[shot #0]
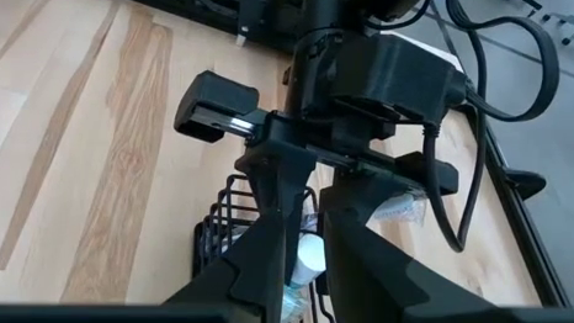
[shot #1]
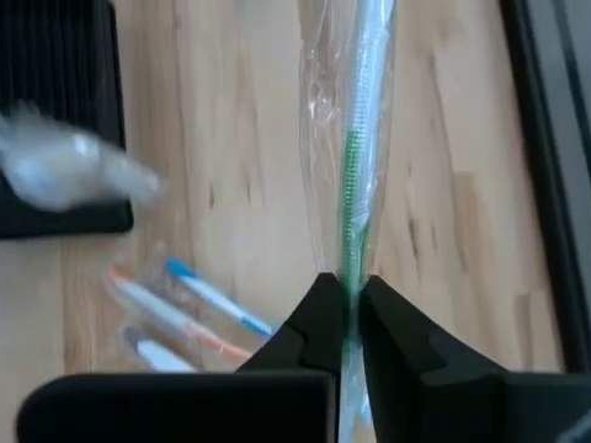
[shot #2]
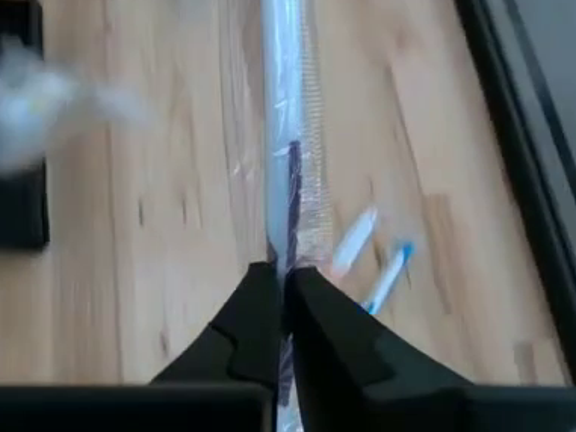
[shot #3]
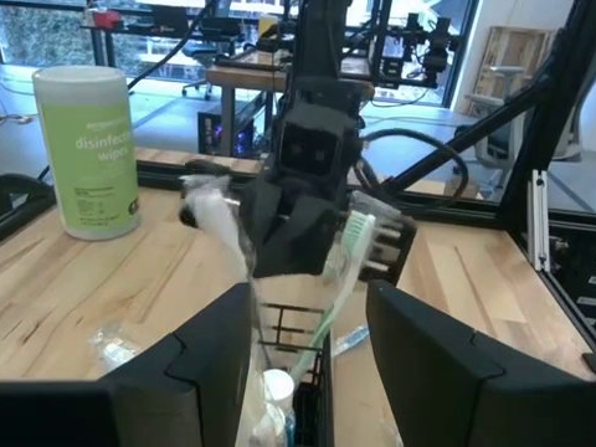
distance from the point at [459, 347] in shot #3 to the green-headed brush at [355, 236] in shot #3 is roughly 7 inches
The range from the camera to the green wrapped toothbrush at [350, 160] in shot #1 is 4 inches.
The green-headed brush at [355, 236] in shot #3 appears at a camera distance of 9 inches.
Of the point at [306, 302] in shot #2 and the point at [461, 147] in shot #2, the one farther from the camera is the point at [461, 147] in shot #2.
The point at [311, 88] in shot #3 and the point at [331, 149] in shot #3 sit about 3 inches from each other.
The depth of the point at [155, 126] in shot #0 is 16 inches.
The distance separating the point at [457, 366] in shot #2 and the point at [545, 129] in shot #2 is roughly 76 inches.
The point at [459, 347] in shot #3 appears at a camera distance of 3 inches.
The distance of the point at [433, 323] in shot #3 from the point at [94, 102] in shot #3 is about 19 inches.
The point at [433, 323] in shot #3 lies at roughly 3 inches from the camera.
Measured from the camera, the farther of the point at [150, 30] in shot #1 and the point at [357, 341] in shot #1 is the point at [150, 30] in shot #1.
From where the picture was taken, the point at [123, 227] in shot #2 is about 11 inches away.
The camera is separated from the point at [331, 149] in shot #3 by 12 inches.
